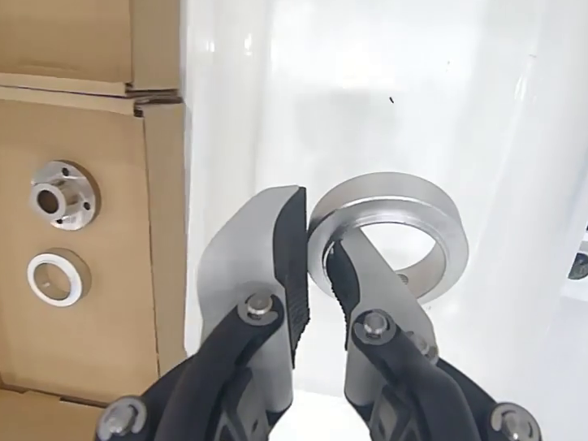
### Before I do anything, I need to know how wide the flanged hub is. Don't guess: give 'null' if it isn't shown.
5.7 cm.

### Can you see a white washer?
Yes.

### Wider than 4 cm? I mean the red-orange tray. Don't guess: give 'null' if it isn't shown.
null

